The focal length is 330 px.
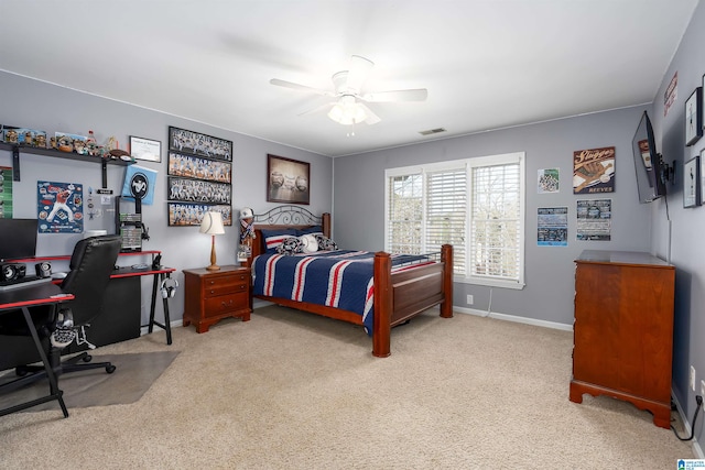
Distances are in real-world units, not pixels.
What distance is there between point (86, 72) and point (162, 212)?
1.54m

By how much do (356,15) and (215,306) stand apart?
3285 millimetres

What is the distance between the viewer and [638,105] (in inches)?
136

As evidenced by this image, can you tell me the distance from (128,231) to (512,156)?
15.1 ft

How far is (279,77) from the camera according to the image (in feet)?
9.53

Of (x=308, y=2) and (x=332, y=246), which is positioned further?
(x=332, y=246)

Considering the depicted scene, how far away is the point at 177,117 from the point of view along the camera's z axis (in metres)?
3.97

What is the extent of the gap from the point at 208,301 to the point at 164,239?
91 cm

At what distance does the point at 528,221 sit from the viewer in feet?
13.6

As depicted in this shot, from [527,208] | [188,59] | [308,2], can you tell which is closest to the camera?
[308,2]

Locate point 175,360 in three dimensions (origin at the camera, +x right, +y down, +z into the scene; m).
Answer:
(-1.60, 1.14, 2.98)

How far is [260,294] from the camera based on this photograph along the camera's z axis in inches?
174

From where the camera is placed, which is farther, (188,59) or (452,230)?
(452,230)

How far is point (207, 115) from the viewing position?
3.92 m

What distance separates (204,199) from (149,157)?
767mm

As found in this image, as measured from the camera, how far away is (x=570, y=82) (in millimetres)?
2928

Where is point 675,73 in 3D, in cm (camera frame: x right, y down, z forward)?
(238, -119, 242)

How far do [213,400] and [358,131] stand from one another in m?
3.54

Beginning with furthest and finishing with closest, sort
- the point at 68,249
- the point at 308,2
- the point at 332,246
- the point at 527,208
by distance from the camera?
1. the point at 332,246
2. the point at 527,208
3. the point at 68,249
4. the point at 308,2

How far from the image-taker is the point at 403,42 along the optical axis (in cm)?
231

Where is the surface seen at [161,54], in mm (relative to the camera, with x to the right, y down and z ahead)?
(-1476, -1395, 2535)

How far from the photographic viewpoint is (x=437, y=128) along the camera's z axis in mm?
4316

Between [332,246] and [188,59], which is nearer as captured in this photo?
[188,59]
